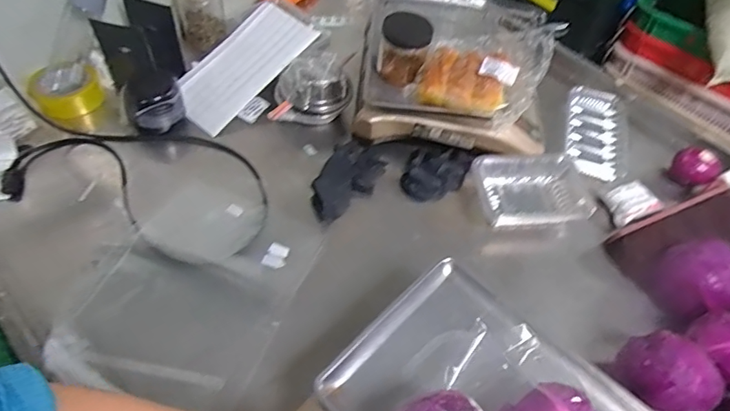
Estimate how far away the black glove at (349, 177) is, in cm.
81.1
